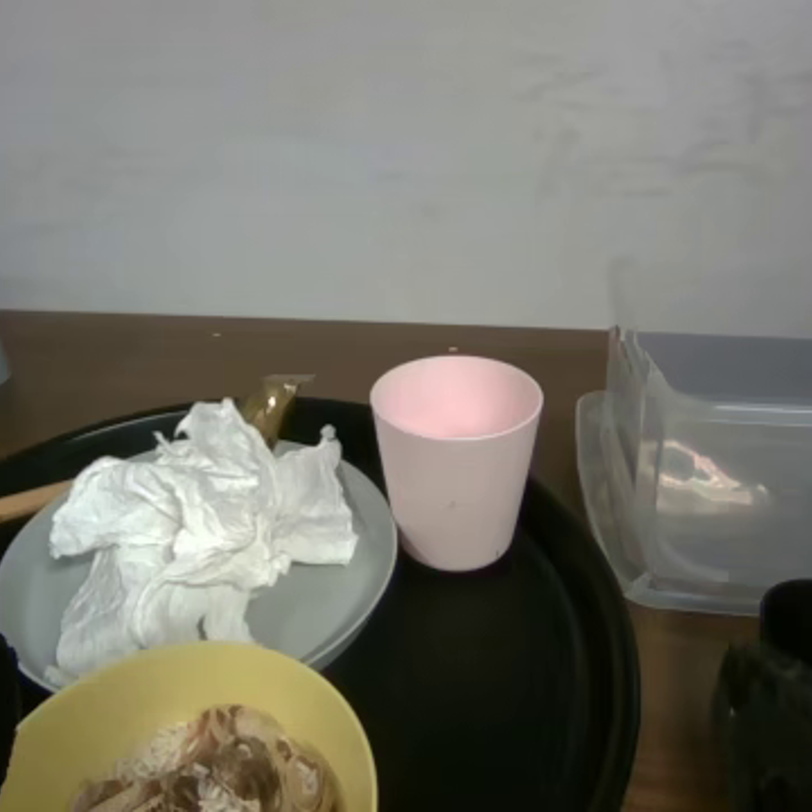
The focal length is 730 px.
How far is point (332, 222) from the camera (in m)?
0.60
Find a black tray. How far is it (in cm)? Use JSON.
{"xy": [486, 673], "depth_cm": 30.2}
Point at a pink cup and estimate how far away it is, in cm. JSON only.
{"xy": [454, 402], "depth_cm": 36.7}
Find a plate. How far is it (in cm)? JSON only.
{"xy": [310, 610], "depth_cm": 33.2}
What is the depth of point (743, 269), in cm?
55.8
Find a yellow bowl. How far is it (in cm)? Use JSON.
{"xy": [149, 691], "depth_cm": 25.5}
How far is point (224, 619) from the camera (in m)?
0.31
